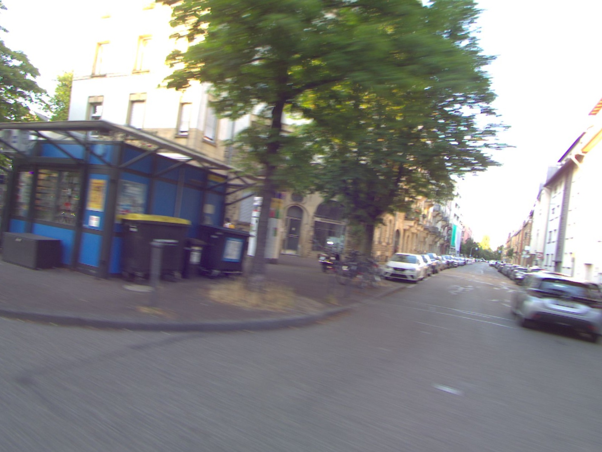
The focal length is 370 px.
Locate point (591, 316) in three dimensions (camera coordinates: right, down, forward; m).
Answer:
(7.03, 2.11, 9.14)

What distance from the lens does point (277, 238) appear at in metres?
16.9

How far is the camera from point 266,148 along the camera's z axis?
26.0 ft

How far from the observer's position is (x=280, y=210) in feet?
55.6

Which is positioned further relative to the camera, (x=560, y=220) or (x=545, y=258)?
(x=545, y=258)

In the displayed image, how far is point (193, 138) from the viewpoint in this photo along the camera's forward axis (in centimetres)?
1875

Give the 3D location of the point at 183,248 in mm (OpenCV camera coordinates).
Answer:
(-2519, 454, 7837)

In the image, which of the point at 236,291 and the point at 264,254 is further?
the point at 264,254

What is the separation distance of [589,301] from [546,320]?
1.03m

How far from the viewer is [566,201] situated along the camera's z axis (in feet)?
134

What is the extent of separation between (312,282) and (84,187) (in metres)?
7.44

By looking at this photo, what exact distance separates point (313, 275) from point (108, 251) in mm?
8385

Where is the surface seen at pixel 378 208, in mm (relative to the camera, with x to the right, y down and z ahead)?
(3241, -718, 15622)

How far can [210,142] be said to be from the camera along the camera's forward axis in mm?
19737

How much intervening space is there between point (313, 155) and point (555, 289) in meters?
9.08

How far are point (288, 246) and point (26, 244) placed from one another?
56.2 feet

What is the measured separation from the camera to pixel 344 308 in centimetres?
890

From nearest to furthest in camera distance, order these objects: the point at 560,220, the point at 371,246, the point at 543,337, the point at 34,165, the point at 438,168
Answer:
the point at 34,165 → the point at 543,337 → the point at 438,168 → the point at 371,246 → the point at 560,220

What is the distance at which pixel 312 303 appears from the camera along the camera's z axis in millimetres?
8067

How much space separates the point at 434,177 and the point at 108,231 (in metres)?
11.1

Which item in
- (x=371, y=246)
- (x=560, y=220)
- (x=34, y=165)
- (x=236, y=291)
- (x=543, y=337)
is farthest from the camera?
(x=560, y=220)

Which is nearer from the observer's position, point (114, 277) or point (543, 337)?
point (114, 277)

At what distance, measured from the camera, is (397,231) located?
37.5 m
